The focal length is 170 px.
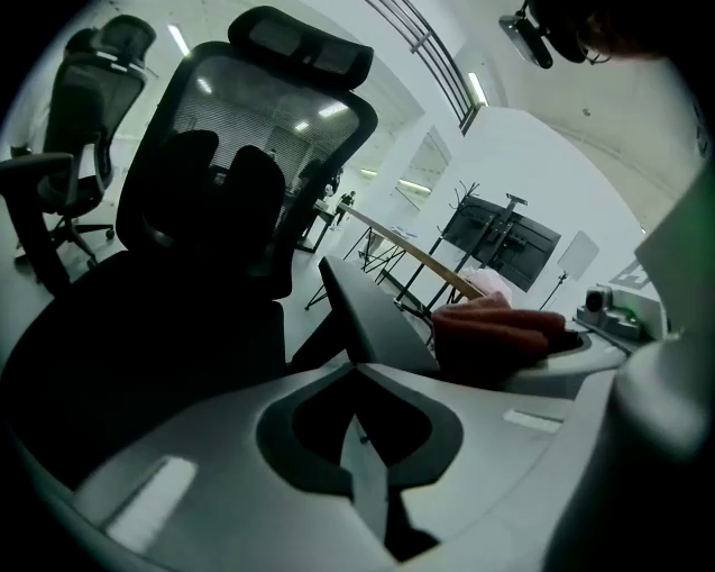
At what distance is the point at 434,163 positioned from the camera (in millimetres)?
2976

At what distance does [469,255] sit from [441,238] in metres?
0.37

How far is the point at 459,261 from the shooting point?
1754 millimetres

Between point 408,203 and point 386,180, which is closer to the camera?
point 386,180

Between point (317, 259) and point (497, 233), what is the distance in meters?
2.00

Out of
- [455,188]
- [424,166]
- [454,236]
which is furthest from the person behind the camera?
[424,166]

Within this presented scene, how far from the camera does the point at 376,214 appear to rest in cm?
217.2

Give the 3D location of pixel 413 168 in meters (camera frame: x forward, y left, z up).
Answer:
(3.714, -1.453, 3.030)

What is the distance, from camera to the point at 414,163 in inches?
135.01

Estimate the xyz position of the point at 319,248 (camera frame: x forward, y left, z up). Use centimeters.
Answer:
(234.9, 54.4, 52.9)

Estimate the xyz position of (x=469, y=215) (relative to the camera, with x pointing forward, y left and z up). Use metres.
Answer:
(1.628, -1.270, 0.794)

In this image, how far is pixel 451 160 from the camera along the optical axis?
6.968ft

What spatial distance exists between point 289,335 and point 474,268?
185.7 cm

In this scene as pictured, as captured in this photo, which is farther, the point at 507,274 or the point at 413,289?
the point at 413,289

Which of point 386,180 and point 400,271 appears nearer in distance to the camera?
point 386,180

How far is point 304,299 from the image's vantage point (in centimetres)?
123.1

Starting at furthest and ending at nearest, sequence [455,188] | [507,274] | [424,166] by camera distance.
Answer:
[424,166]
[455,188]
[507,274]

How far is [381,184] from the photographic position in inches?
78.08

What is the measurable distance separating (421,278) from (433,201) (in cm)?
120.8

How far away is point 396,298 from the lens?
2109mm

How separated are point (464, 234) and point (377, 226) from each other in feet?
5.16

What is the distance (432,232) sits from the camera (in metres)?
2.28

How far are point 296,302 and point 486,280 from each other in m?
1.11
